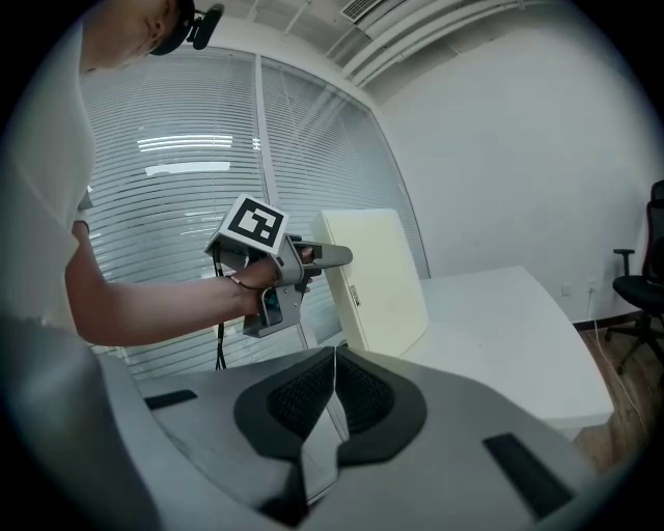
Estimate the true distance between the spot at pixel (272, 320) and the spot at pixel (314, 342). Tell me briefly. It comes to 13.2 inches.
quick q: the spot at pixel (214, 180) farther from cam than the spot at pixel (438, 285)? no
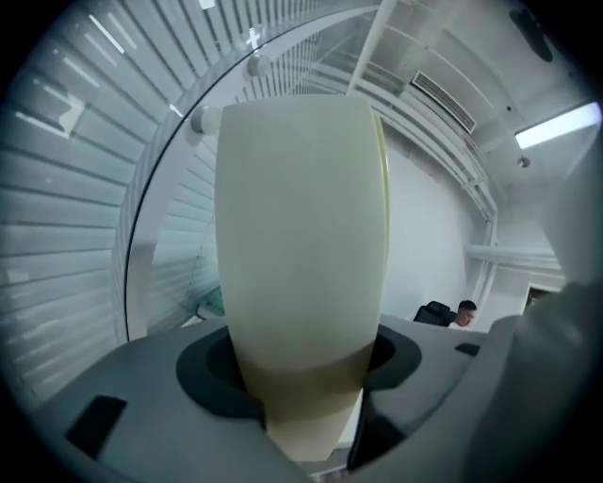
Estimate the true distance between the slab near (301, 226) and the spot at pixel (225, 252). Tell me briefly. It comes to 1.4 inches.
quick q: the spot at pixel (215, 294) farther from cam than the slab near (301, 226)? yes
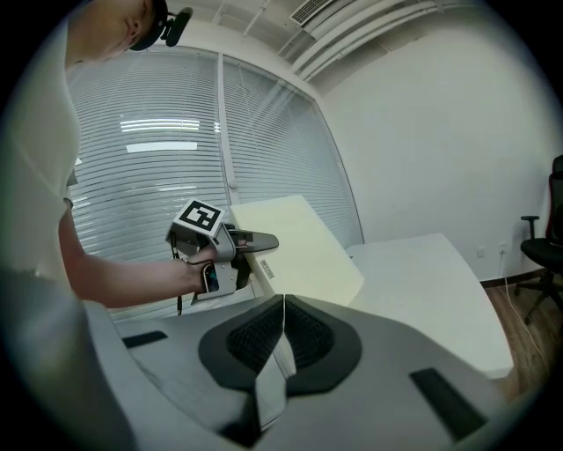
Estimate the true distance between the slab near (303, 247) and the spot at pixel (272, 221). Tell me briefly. It comes to 3.5 inches.
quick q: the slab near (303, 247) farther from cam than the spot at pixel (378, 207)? no
